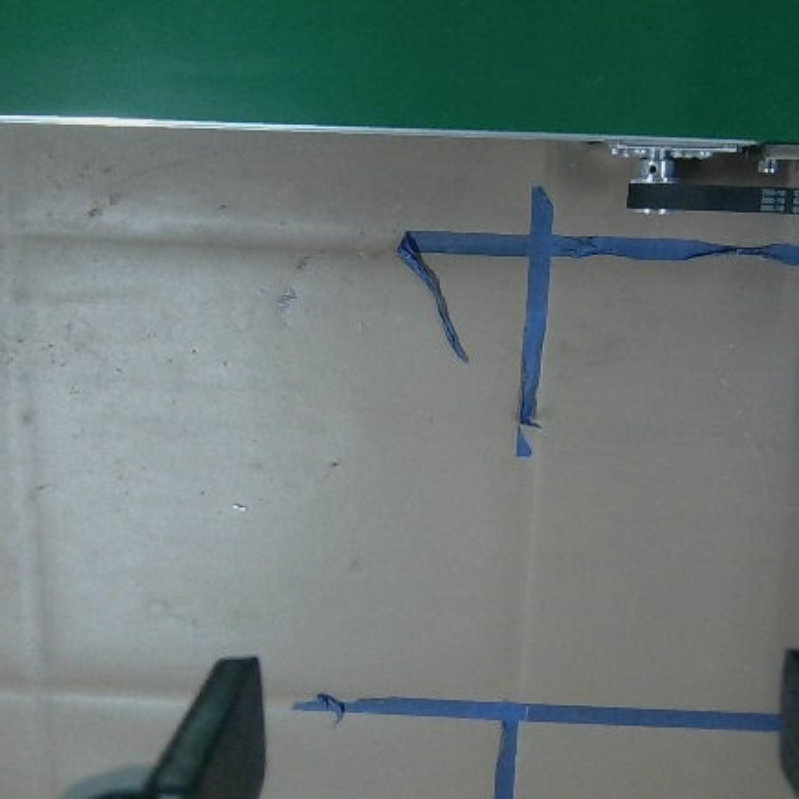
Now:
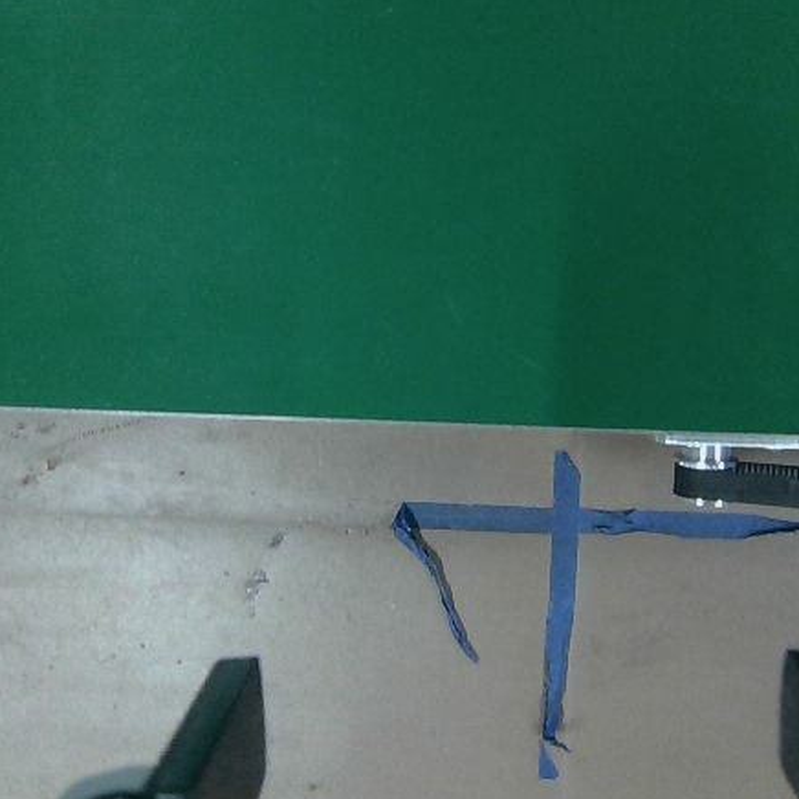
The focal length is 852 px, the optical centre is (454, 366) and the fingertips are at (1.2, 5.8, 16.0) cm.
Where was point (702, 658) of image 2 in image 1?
[649, 358]
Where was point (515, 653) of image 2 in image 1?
[498, 355]
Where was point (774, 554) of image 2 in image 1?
[710, 273]
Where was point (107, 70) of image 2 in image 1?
out of view
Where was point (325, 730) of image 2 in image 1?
[344, 419]
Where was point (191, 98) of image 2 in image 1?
out of view
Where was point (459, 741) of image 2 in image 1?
[452, 426]
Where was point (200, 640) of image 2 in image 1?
[242, 345]
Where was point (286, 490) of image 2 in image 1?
[310, 221]
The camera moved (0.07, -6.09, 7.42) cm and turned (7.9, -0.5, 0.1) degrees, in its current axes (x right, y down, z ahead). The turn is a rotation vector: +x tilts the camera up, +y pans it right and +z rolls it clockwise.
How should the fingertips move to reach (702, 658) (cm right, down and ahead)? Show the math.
Same point in image 1: (649, 358)
Lens distortion: small
With the camera's turn undone = (649, 358) rotated by (-7.9, 0.5, -0.1) degrees = (659, 476)
Parallax in y = 476 − 658 = -182 px
Pixels from centre = 476 − 366 = 110 px
Depth = (focal length × move down − pixels from centre × move ahead) / parallax = (852 × (-6.09) − 110 × 7.42) / (-182) = (-5188.68 − 816.2) / (-182) = -6004.88 / (-182) = 33.0 cm
Right of the camera = (x − centre x) × depth / focal length = (702 − 454) × 33.0 / 852 = 9.6 cm
Down from the camera = (y − centre y) × depth / focal length = (658 − 366) × 33.0 / 852 = 11.3 cm
From the fingertips = (right, down, depth) − fingertips = (9.6, 11.3, 33.0) − (1.2, 5.8, 16.0) = (8.4, 5.5, 17.0) cm
Would closing now pinch that exact spot? no
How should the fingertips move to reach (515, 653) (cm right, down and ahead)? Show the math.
Same point in image 1: (498, 355)
Lens distortion: small
With the camera's turn undone = (498, 355) rotated by (-7.9, 0.5, -0.1) degrees = (506, 473)
Parallax in y = 473 − 653 = -180 px
Pixels from centre = 473 − 366 = 107 px
Depth = (focal length × move down − pixels from centre × move ahead) / parallax = (852 × (-6.09) − 107 × 7.42) / (-180) = (-5188.68 − 793.94) / (-180) = -5982.62 / (-180) = 33.2 cm
Right of the camera = (x − centre x) × depth / focal length = (515 − 454) × 33.2 / 852 = 2.4 cm
Down from the camera = (y − centre y) × depth / focal length = (653 − 366) × 33.2 / 852 = 11.2 cm
From the fingertips = (right, down, depth) − fingertips = (2.4, 11.2, 33.2) − (1.2, 5.8, 16.0) = (1.2, 5.4, 17.2) cm
Would closing now pinch that exact spot? no
